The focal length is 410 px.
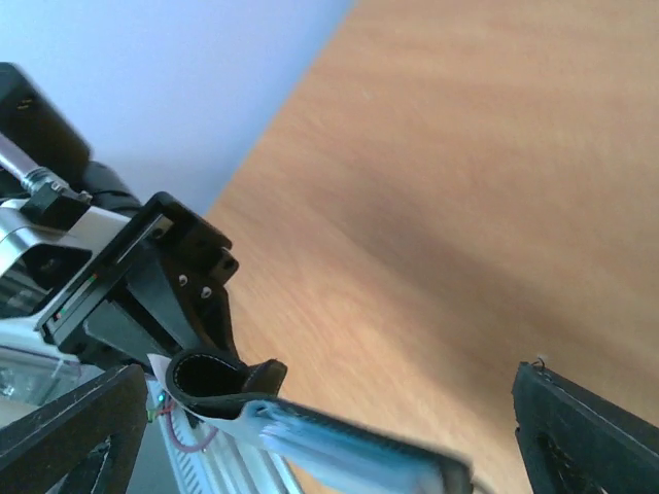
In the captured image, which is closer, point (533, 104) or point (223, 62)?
point (533, 104)

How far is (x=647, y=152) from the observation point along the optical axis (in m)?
0.30

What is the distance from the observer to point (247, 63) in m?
0.73

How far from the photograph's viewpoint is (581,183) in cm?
32.0

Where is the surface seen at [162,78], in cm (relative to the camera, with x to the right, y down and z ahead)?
(-27.4, -27.6, 67.1)

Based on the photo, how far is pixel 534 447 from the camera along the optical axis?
85 millimetres

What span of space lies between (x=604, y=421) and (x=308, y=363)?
14.80 inches

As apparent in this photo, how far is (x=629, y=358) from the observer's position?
0.831ft

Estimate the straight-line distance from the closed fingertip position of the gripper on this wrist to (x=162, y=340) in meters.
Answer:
0.13

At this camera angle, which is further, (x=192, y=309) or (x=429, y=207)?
(x=429, y=207)

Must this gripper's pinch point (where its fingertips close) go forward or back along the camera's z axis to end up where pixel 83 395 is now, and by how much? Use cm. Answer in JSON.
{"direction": "back", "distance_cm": 2.1}

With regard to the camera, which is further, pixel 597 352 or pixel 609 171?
pixel 609 171

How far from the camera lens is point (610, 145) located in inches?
12.55

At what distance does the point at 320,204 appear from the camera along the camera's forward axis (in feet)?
1.72

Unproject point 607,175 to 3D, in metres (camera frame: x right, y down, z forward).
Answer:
(0.217, -0.053, 0.310)

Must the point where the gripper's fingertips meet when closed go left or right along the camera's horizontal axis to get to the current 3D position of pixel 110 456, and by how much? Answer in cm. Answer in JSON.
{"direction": "left", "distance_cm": 4.5}

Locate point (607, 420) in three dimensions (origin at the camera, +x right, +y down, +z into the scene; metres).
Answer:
(0.045, 0.028, 0.065)

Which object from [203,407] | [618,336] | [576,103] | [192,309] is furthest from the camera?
[576,103]

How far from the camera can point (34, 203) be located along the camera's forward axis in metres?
0.16

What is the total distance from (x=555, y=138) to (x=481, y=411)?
23.9 centimetres

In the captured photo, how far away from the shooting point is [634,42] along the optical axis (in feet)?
1.13

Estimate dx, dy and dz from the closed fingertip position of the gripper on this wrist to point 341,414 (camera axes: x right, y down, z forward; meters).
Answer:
(0.013, 0.123, 0.275)

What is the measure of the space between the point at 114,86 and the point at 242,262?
0.36m

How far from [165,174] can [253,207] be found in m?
0.22

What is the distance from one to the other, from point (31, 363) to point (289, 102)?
0.69m

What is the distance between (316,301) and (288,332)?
0.161ft

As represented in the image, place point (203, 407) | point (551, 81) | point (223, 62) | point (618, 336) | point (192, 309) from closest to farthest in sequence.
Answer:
point (203, 407) → point (192, 309) → point (618, 336) → point (551, 81) → point (223, 62)
